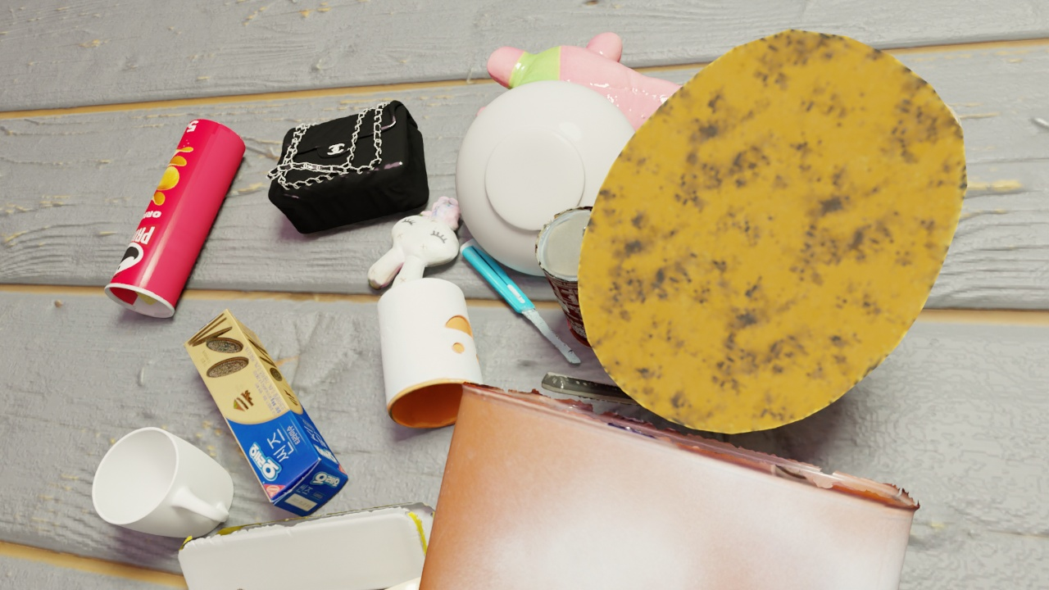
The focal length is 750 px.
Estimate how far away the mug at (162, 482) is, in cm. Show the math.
Edge pixels: (92, 484), (233, 484)
True size ≈ 12.1 cm
Size in the image = 233 - 92 = 141 px
Distance = focal length * true size / size in the image = 750 * 12.1 / 141 = 64.4 cm
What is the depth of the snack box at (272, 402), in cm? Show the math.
Edge pixels: (204, 326), (319, 508)
True size ≈ 19.7 cm
Size in the image = sqrt((319 - 204)^2 + (508 - 326)^2) = 215 px
Distance = focal length * true size / size in the image = 750 * 19.7 / 215 = 68.7 cm
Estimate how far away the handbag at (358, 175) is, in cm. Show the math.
Edge pixels: (268, 190), (424, 153)
True size ≈ 16.6 cm
Size in the image = sqrt((424 - 268)^2 + (190 - 153)^2) = 160 px
Distance = focal length * true size / size in the image = 750 * 16.6 / 160 = 77.8 cm
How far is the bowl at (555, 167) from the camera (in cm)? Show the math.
Edge pixels: (590, 88), (483, 248)
True size ≈ 17.0 cm
Size in the image = sqrt((590 - 483)^2 + (248 - 88)^2) = 192 px
Distance = focal length * true size / size in the image = 750 * 17.0 / 192 = 66.4 cm
